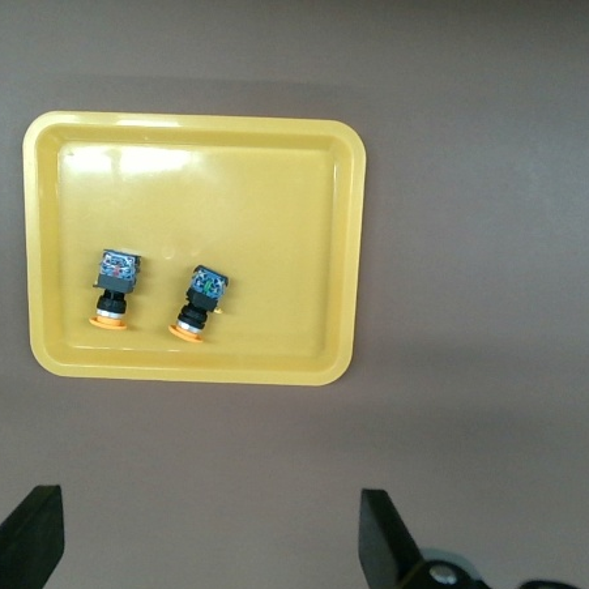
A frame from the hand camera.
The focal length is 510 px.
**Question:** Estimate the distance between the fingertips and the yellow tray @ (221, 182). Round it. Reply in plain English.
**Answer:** It measures 41 cm.

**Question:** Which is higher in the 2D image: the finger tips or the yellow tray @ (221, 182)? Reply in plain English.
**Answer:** In the 2D image, the yellow tray @ (221, 182) appears higher than the finger tips.

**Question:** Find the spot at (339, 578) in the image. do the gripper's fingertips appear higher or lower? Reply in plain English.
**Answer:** In the image, the gripper's fingertips appear higher than the spot at (339, 578).

